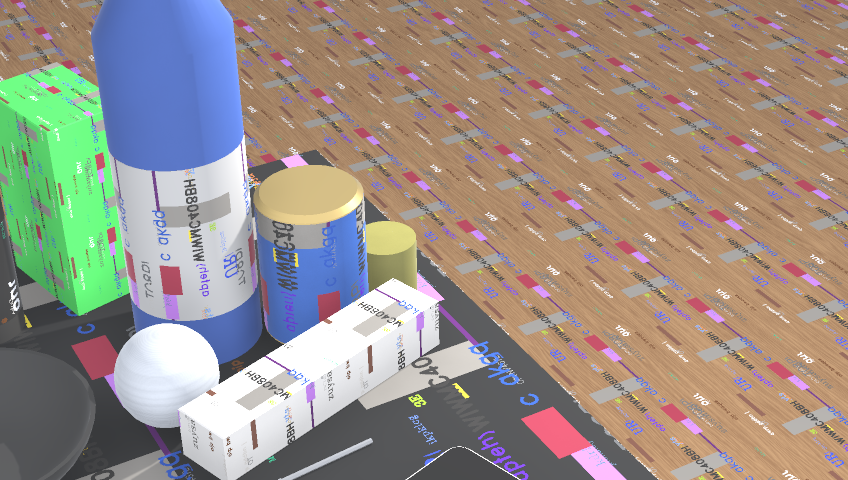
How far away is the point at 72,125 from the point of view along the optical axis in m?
1.014

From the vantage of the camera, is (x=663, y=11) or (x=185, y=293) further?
(x=663, y=11)

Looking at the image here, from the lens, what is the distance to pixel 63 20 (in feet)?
9.774

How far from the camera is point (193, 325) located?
101.1 centimetres

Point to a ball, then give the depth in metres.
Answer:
[164,373], 0.937 metres

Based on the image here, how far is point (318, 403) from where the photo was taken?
0.968 meters

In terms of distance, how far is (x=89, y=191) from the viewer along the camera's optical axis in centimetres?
104.6

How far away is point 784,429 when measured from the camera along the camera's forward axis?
1.893 m

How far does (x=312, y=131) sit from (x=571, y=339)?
28.34 inches

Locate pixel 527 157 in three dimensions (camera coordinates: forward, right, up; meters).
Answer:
(2.484, 0.170, 0.135)

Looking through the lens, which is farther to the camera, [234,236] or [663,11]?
[663,11]

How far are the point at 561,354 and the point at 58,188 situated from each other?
3.644ft

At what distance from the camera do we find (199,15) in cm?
91.4

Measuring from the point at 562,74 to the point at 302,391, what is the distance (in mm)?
1857

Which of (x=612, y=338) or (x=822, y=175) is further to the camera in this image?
(x=822, y=175)

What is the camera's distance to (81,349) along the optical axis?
3.447 ft

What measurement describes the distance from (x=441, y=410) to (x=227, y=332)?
0.157 m

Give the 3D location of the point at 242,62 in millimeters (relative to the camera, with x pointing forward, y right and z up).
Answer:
(2804, -336, 329)
